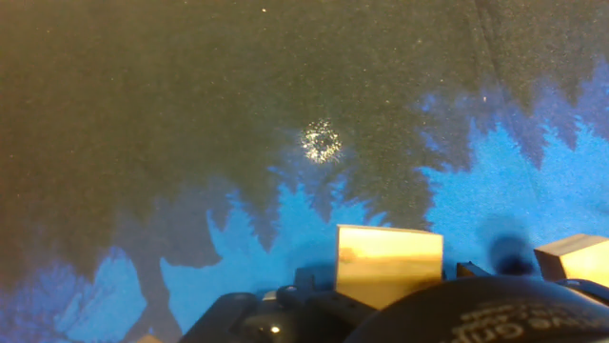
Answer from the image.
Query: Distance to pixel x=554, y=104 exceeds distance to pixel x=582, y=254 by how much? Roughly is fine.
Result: 4cm, approximately.
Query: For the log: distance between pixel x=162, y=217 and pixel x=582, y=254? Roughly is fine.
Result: Looks like 24cm.
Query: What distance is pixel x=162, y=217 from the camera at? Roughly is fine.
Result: It's about 26cm away.
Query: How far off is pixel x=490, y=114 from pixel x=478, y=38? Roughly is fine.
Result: Approximately 5cm.
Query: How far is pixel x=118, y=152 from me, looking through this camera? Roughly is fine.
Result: 26cm.
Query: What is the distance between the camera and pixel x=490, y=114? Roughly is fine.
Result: It's roughly 26cm from the lens.
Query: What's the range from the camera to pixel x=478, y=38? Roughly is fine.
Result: 27cm.
